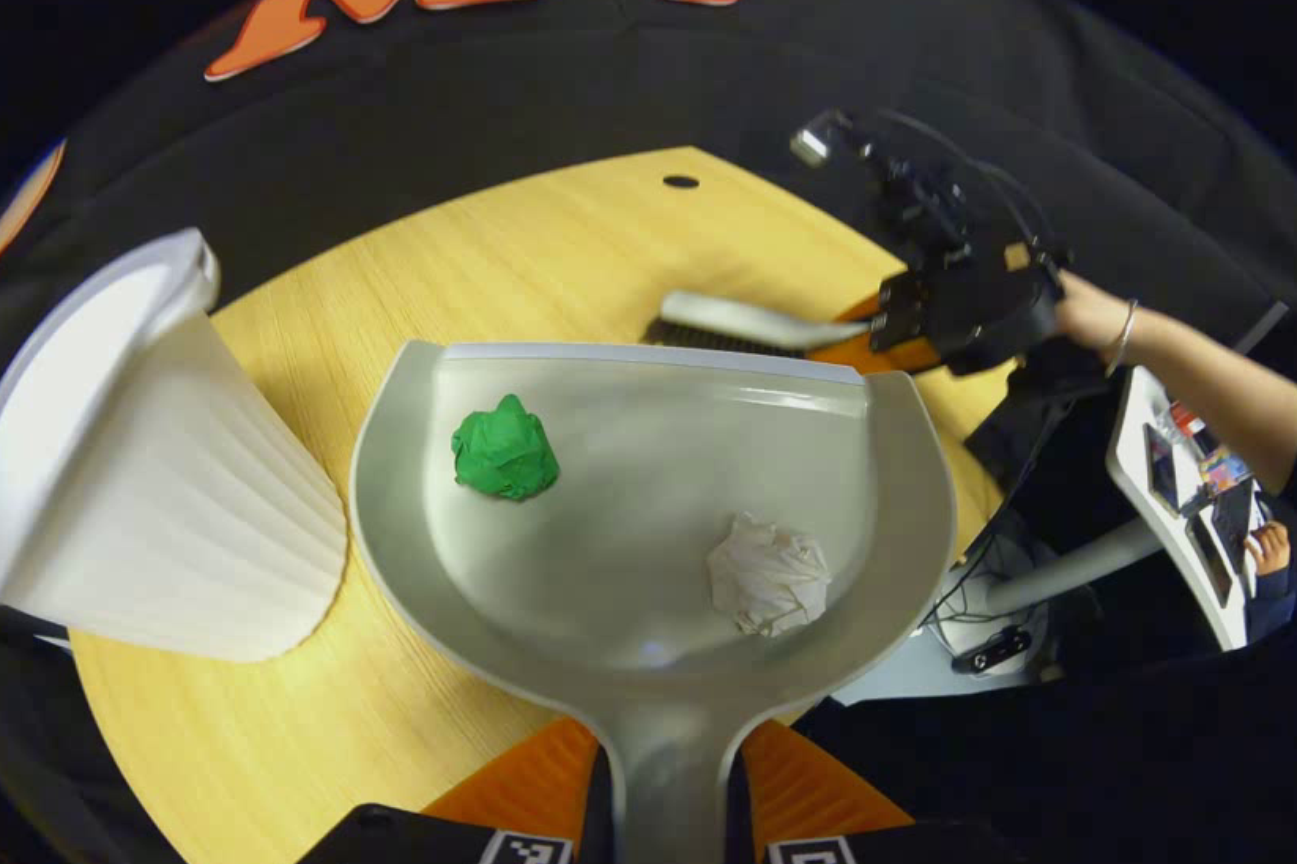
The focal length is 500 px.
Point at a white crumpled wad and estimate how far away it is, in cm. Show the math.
Pixel: (769, 573)
Opposite edges: (706, 563), (827, 599)
Span in pixels = √((827 − 706)² + (599 − 563)²) = 126 px
True span ≈ 4.3 cm
Depth = focal length × true span ÷ span in pixels = 500 × 4.3 ÷ 126 = 17.1 cm
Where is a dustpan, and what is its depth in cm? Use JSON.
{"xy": [640, 513], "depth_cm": 17.2}
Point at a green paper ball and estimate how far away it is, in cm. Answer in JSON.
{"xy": [505, 450], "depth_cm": 15.8}
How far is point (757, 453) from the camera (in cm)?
17.8
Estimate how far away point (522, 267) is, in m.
0.462
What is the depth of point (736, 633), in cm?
15.7
